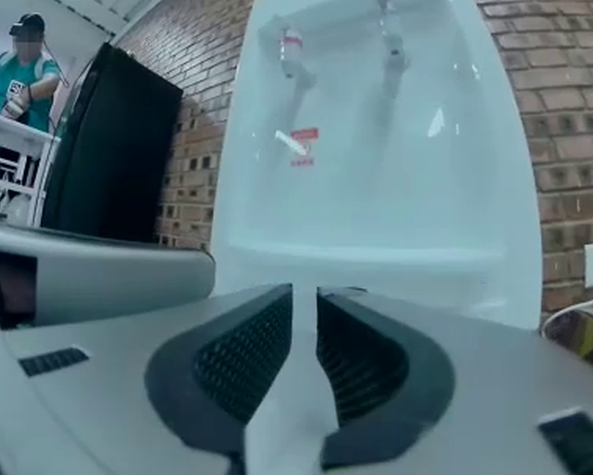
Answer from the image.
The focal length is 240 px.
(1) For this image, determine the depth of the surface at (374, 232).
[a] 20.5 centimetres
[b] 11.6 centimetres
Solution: [a]
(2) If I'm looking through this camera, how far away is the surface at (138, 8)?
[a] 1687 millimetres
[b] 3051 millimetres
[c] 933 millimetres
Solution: [a]
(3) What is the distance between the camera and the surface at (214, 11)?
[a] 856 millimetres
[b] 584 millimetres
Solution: [a]
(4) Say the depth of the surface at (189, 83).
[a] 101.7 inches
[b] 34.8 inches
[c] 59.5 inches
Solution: [b]
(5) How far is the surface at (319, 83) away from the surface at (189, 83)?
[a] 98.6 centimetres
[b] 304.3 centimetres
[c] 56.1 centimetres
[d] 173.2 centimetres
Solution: [a]
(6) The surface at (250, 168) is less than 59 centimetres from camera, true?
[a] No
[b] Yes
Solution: [b]
